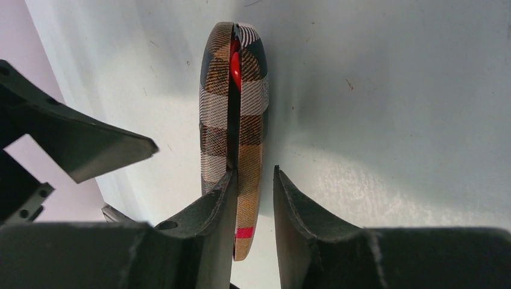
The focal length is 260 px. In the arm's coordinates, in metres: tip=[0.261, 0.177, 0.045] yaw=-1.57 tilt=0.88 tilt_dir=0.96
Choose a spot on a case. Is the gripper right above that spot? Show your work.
Case: pixel (235, 120)
Where the gripper would land: (254, 173)
Error right in the image ≈ -0.001 m
Error up in the image ≈ 0.035 m
Image right, in the arm's axes = (cos(yaw), sin(yaw)) = (cos(-1.57), sin(-1.57)) = (0.001, -1.000)
Image up, in the arm's axes = (-sin(yaw), cos(yaw)) = (1.000, 0.001)
Move = error right × image right + error up × image up = -0.001 × (0.001, -1.000) + 0.035 × (1.000, 0.001) = (0.035, 0.001) m
Goal = tip + move = (0.261, 0.177) + (0.035, 0.001) = (0.296, 0.178) m
Distance to move = √(0.035² + 0.001²) = 0.035 m
Lined up (within 0.02 m)? 0.035 ≥ 0.02, so no
